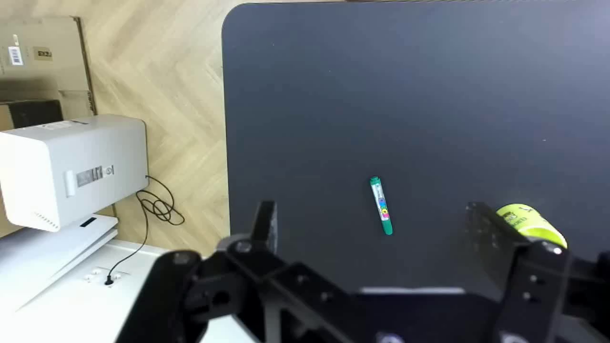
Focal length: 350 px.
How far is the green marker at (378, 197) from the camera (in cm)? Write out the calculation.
True span ≈ 12.0 cm
Opposite edges: (373, 177), (389, 235)
Span in the image = sqrt((389 - 373)^2 + (235 - 177)^2) = 60 px
Distance = focal length * true span / span in the image = 350 * 12.0 / 60 = 70.0 cm
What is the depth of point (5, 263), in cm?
158.2
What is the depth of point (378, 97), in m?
0.623
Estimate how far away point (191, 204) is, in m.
1.665
